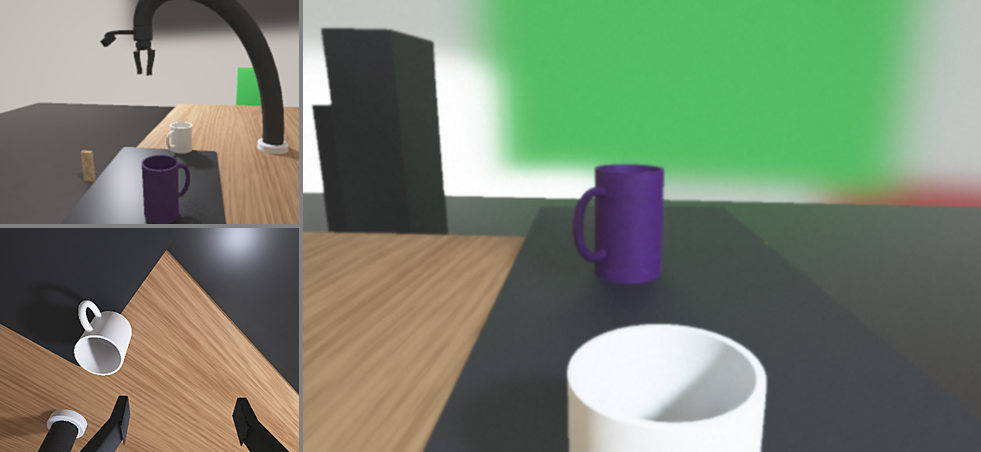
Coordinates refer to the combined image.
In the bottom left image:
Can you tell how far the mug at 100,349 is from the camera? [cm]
The mug at 100,349 sits about 39.9 cm away.

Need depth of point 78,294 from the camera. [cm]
Roughly 37.6 cm from the viewpoint.

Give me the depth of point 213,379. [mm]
About 444 mm from the camera.

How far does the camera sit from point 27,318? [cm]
It's roughly 40.9 cm from the lens.

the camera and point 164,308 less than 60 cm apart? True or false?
true

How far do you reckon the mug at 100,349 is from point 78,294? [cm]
Around 9.8 cm.

